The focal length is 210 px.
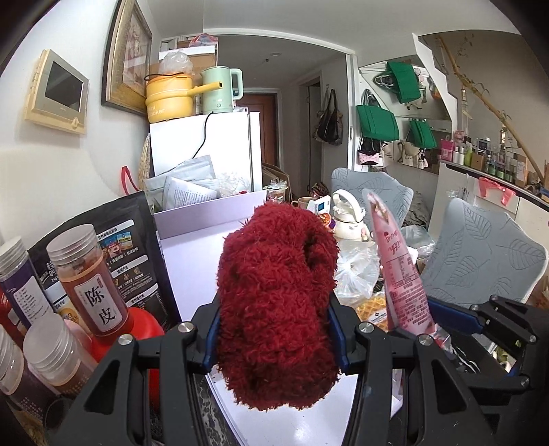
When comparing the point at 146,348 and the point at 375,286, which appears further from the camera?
the point at 375,286

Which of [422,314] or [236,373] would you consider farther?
[422,314]

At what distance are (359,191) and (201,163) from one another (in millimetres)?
632

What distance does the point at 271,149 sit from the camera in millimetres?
3758

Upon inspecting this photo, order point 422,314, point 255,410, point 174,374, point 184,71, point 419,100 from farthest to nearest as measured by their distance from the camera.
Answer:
point 419,100, point 184,71, point 255,410, point 422,314, point 174,374

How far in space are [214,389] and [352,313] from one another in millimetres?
251

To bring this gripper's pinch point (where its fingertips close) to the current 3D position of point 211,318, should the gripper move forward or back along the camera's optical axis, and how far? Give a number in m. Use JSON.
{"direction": "back", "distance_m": 0.049}

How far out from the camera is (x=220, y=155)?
2.908 feet

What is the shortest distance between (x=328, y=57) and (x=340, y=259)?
2345 mm

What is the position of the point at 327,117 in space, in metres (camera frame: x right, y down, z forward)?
(0.587, -1.244, 1.999)

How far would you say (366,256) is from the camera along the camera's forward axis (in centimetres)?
38.0

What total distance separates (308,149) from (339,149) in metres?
1.112

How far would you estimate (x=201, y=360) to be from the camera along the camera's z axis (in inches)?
2.49

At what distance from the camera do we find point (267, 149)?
3.734 meters

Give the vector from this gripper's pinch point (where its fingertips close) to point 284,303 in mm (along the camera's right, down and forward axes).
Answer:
(4, -9, -56)

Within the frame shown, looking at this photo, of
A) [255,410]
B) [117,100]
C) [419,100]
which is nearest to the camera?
[255,410]

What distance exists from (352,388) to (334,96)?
7.987ft

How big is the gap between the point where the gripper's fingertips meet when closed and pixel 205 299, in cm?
21.8

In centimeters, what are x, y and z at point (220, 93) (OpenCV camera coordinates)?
(-24.1, -63.6, 79.0)

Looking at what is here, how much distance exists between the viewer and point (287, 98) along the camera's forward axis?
308.2 centimetres

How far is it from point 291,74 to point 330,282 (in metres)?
3.252

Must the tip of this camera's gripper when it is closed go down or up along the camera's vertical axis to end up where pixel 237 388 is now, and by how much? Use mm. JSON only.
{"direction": "down", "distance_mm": 28}

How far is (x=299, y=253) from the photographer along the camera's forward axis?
9.2cm

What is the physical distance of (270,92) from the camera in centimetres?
320.2

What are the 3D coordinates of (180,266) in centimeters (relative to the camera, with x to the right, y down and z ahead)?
(-15.8, 5.8, 33.0)

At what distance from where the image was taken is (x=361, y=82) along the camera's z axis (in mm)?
1523

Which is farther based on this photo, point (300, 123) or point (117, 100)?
point (300, 123)
